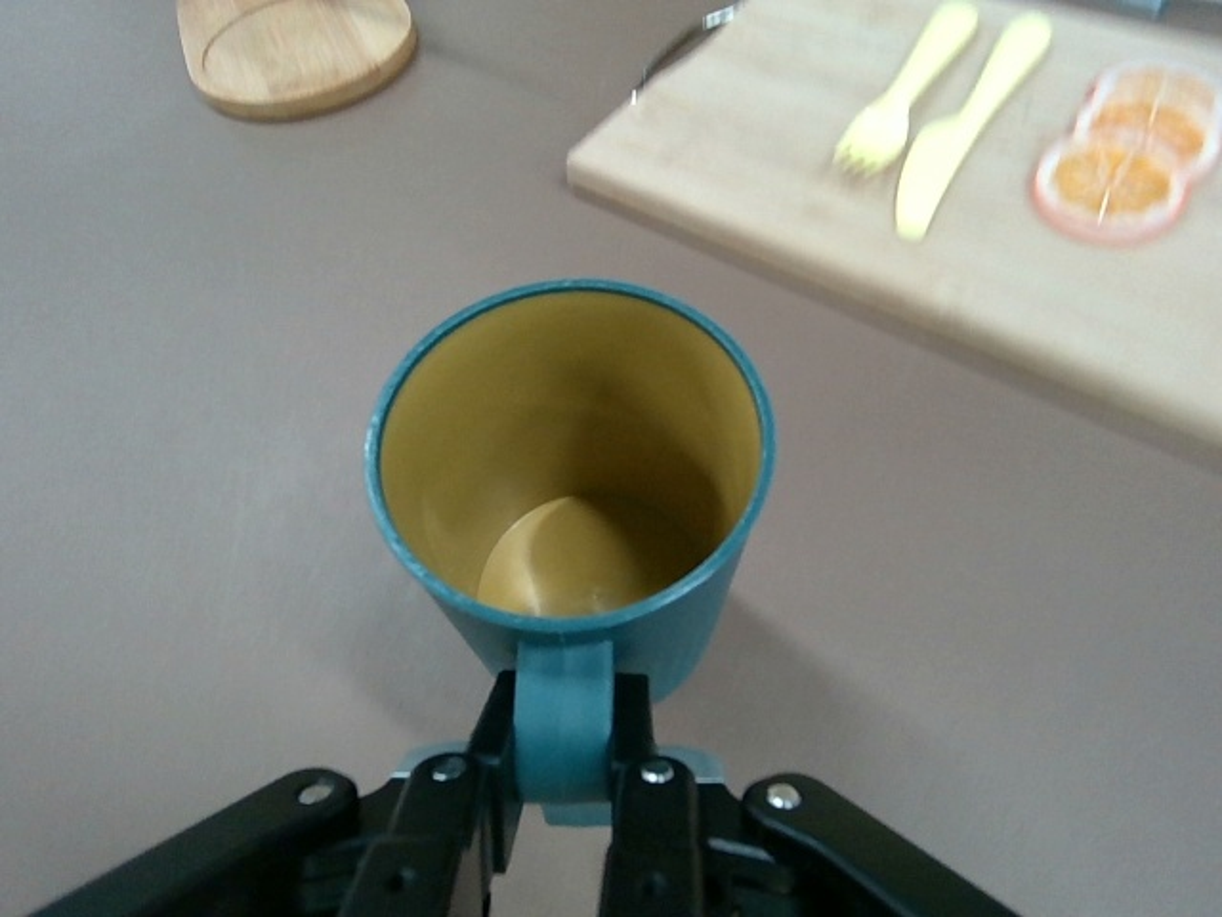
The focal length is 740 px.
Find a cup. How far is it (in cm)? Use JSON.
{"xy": [569, 447], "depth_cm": 21.1}
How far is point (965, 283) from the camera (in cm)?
29.5
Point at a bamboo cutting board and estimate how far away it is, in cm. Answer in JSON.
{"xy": [718, 153], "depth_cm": 34.9}
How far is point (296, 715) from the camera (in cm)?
23.8
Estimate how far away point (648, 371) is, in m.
0.179
